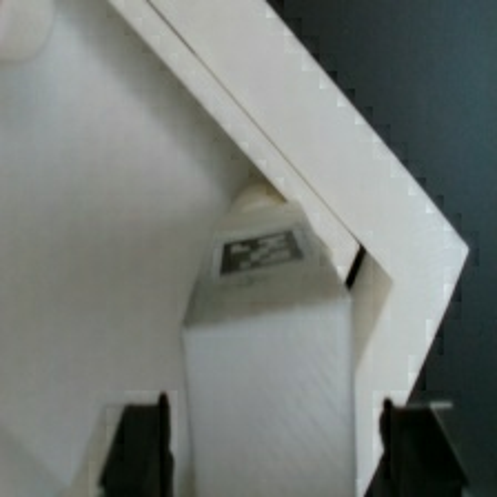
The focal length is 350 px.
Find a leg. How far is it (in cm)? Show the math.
Position in the image: (267, 333)
Edge pixels: (185, 343), (351, 339)
Size in pixels = sqrt((351 - 185)**2 + (343 - 339)**2) = 166 px
Actual size ~ 3.2 cm
Distance = focal length * actual size / size in pixels = 350 * 3.2 / 166 = 6.7 cm
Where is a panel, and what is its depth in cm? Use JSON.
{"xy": [112, 222], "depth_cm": 15.0}
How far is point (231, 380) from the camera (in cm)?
6.1
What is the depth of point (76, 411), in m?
0.16
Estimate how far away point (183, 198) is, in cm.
14.8
